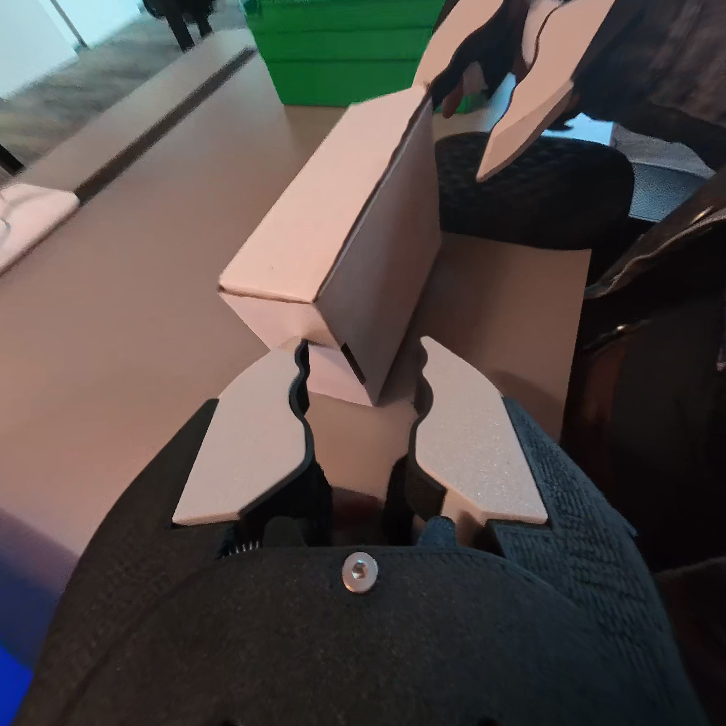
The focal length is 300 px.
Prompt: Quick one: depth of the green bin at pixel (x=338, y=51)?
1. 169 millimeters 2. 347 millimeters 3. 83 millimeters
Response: 2.

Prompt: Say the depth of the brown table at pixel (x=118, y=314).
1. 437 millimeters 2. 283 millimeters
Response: 2.

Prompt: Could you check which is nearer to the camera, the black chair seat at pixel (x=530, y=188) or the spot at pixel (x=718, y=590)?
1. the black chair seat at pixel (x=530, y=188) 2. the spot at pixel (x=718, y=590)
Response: 2.

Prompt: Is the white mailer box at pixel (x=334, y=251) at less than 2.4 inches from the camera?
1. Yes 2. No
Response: 2.

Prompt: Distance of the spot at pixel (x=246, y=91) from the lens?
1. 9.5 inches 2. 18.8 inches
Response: 2.

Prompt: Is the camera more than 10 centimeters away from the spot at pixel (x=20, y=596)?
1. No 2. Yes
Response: 2.

